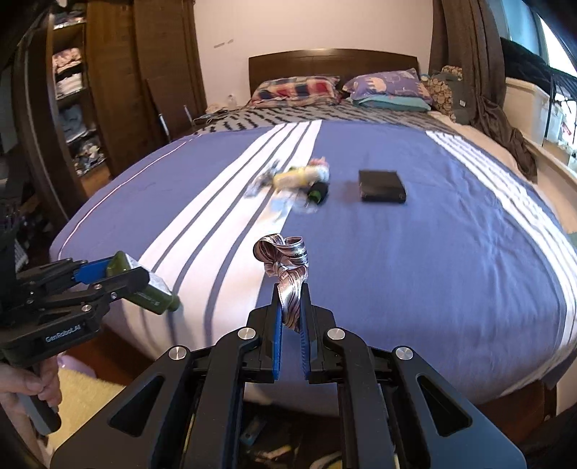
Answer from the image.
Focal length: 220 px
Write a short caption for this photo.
A gripper holds a striped piece of fabric in front of a bed in a bedroom.
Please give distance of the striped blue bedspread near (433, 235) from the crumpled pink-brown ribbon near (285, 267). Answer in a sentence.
As the crow flies, the striped blue bedspread near (433, 235) to the crumpled pink-brown ribbon near (285, 267) is 219 millimetres.
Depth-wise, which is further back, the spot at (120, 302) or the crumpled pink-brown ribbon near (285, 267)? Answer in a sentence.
Between the spot at (120, 302) and the crumpled pink-brown ribbon near (285, 267), the one lying at greater depth is the spot at (120, 302).
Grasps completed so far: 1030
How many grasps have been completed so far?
So far, 1030 grasps have been completed.
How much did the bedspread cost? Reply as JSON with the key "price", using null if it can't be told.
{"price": null}
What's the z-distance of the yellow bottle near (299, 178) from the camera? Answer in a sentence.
The camera sees the yellow bottle near (299, 178) at a depth of 351 millimetres.
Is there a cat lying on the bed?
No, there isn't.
